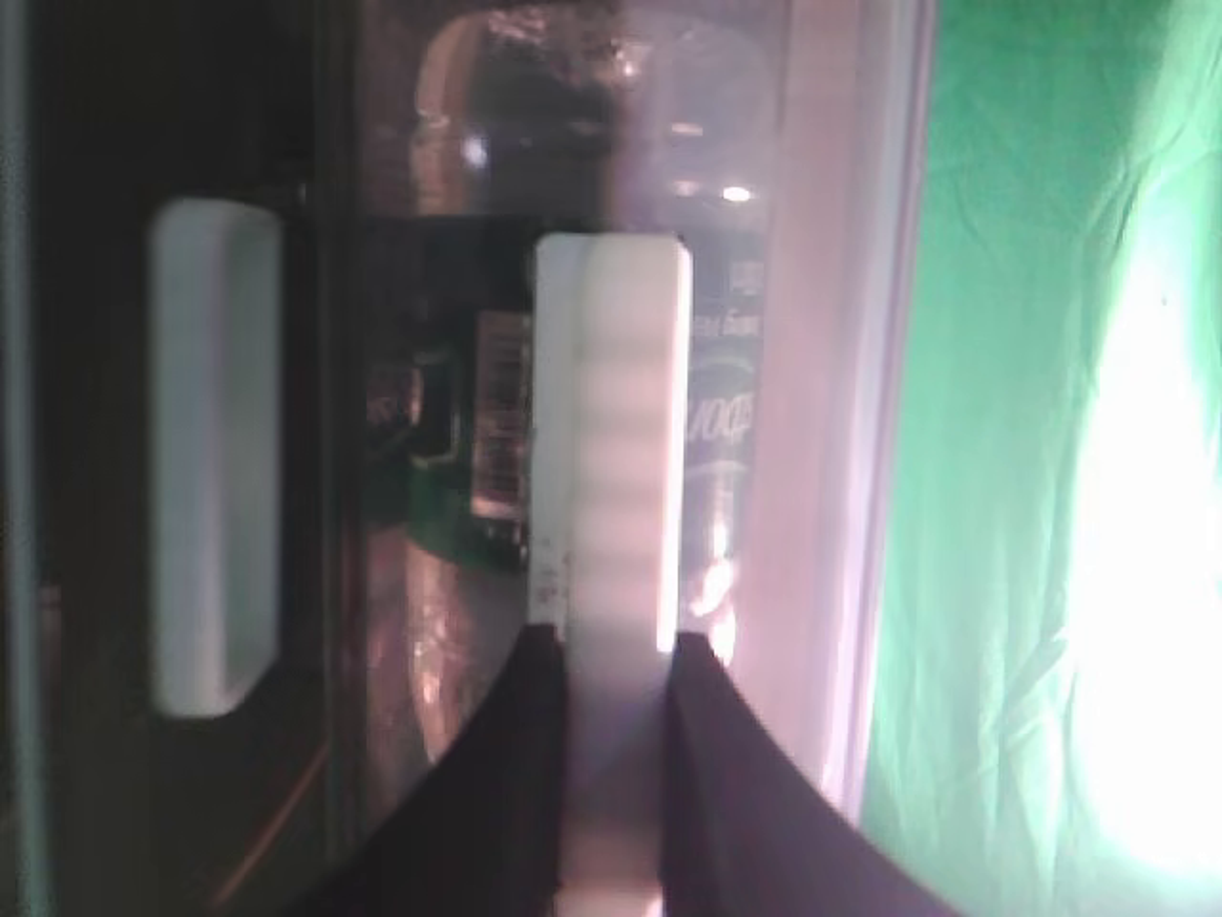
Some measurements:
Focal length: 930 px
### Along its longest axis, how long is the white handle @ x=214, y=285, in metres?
0.10 metres end to end.

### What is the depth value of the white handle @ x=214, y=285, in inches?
That's 7 inches.

